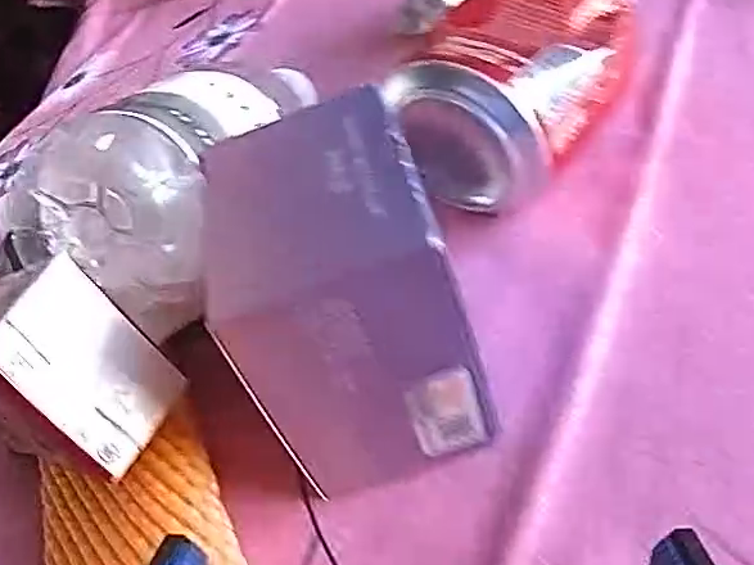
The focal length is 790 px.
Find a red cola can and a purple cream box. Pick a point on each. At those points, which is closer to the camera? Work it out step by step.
Red cola can: pixel (528, 62), depth ≈ 24.8 cm
Purple cream box: pixel (335, 311), depth ≈ 17.4 cm
Depths: 17.4 < 24.8
Answer: purple cream box
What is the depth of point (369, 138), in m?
0.194
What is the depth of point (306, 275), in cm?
17.0
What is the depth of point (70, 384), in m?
0.191
